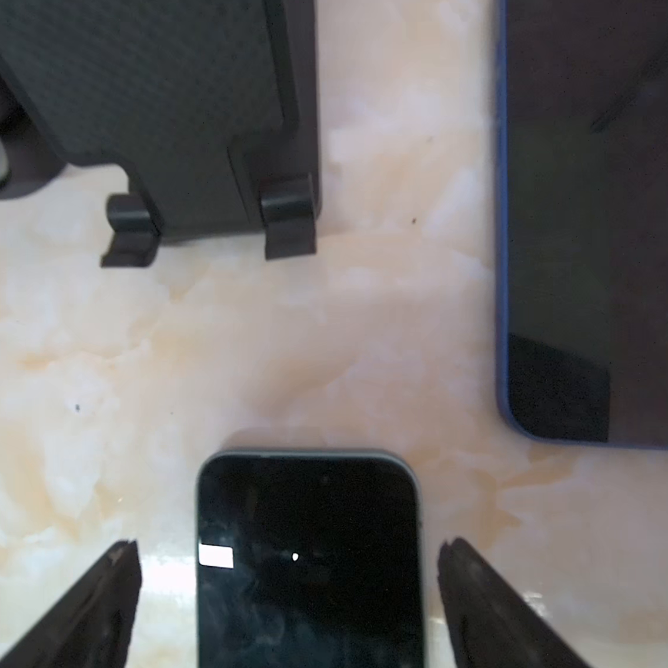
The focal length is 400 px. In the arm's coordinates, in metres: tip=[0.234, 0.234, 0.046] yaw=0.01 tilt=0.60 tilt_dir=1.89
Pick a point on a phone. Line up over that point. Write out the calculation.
Phone: pixel (307, 536)
Where the gripper would land: (301, 520)
Gap right in the image ≈ 0.002 m
Gap up in the image ≈ -0.005 m
Image right, in the arm's axes = (cos(yaw), sin(yaw)) = (cos(0.01), sin(0.01)) = (1.000, 0.010)
Image up, in the arm's axes = (-sin(yaw), cos(yaw)) = (-0.010, 1.000)
Move = gap right * image right + gap up * image up = 0.002 * (1.000, 0.010) + (-0.005) * (-0.010, 1.000) = (0.002, -0.005) m
New position = tip + move = (0.234, 0.234) + (0.002, -0.005) = (0.236, 0.229) m
Length of the move = sqrt(0.002^2 + (-0.005)^2) = 0.005 m
Lined up already (within 0.02 m)? 0.005 < 0.02, so yes
